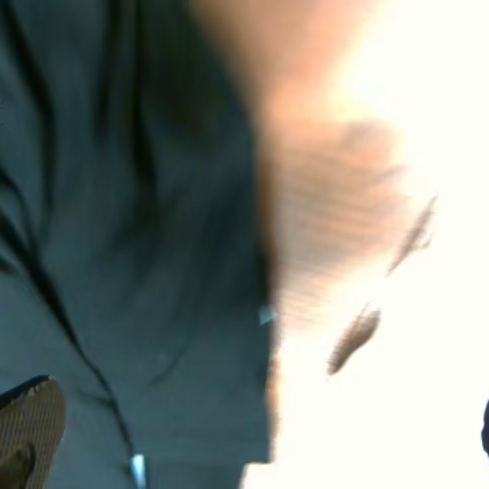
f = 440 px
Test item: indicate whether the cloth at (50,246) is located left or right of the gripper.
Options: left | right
left
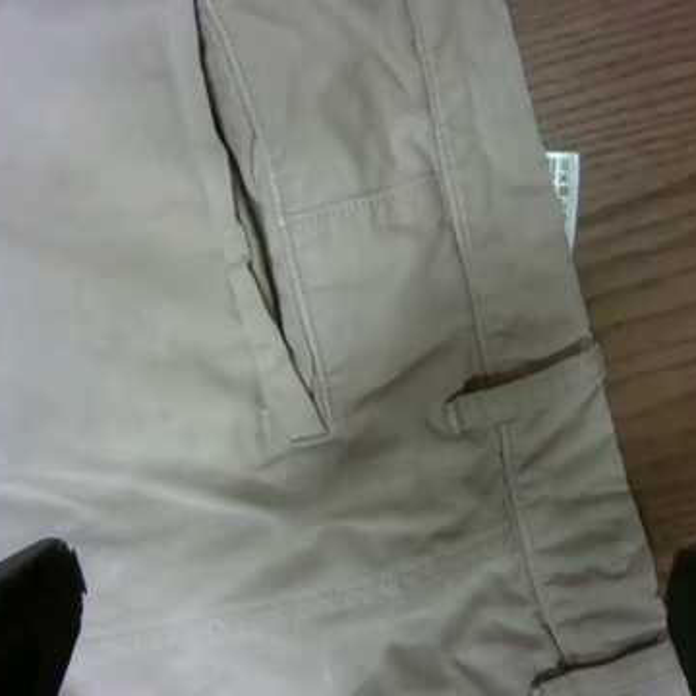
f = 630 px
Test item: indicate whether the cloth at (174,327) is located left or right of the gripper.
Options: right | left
left
